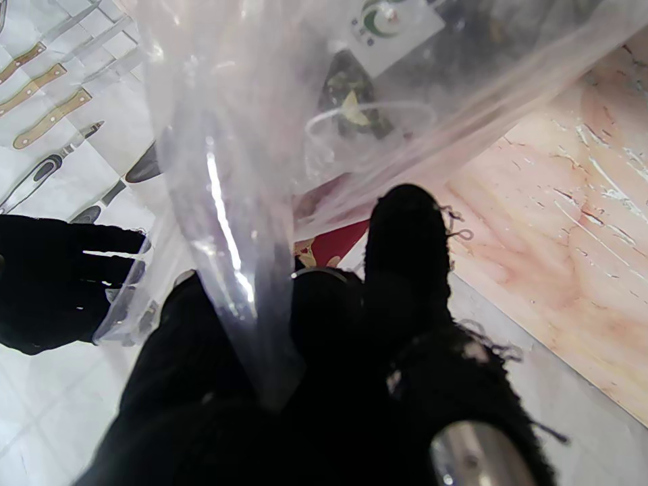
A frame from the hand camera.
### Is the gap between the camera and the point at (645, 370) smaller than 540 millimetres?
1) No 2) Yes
2)

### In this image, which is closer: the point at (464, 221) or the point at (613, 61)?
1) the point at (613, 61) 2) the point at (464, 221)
1)

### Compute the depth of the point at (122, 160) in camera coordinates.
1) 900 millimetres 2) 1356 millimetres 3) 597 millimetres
3)

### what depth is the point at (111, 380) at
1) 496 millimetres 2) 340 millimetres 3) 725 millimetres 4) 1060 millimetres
1)

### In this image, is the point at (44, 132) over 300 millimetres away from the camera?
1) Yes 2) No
1)

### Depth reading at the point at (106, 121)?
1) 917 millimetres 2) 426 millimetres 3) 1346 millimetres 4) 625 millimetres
4)

